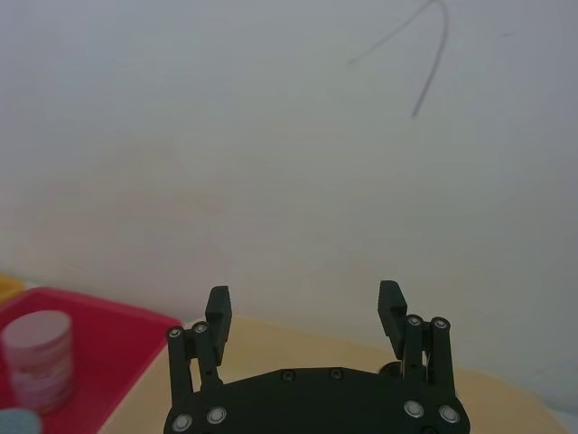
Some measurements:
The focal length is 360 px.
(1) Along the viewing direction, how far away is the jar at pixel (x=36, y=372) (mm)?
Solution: 300 mm
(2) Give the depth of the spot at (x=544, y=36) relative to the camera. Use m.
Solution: 0.305 m
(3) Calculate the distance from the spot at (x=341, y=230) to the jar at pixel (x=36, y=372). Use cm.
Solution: 31.9 cm
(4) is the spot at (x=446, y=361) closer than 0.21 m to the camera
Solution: yes
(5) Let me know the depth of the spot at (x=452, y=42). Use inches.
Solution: 12.6 in
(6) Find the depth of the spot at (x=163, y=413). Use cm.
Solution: 32.7 cm
